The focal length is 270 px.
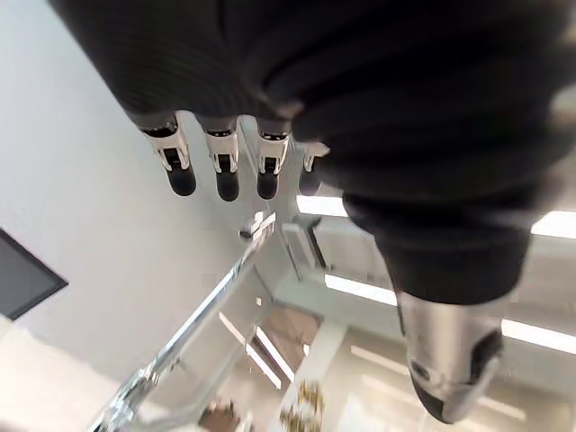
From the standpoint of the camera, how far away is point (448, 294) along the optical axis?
0.086m

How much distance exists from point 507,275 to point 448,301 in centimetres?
1.8

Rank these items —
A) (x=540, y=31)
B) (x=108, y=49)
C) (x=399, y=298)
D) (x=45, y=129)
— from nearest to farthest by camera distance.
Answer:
(x=540, y=31), (x=108, y=49), (x=399, y=298), (x=45, y=129)

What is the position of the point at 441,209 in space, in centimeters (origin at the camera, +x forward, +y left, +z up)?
(6.5, -3.5, 0.3)

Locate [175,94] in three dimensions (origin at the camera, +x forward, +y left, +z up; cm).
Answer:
(7.6, 3.3, 3.6)

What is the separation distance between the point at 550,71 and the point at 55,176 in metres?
2.024

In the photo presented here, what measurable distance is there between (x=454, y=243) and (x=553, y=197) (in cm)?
2.5

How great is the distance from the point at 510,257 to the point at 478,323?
40mm

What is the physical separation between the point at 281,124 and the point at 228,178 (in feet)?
0.238

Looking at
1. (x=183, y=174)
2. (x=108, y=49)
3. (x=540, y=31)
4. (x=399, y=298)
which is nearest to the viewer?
(x=540, y=31)

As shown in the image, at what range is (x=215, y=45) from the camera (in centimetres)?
6.1

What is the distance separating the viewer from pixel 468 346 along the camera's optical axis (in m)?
0.102

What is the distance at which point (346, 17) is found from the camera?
0.047 meters

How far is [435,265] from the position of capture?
0.078 meters

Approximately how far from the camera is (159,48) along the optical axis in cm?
6.4

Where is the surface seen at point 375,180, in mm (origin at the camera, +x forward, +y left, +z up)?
(66, -20, 10)

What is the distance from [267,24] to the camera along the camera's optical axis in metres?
0.052

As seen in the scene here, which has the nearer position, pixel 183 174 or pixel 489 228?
pixel 489 228

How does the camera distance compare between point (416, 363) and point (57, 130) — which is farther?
point (57, 130)

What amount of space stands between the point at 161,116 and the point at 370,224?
0.080m

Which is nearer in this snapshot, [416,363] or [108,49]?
[108,49]

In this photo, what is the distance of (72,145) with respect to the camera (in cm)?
153.8

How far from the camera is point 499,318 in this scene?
9.4 cm
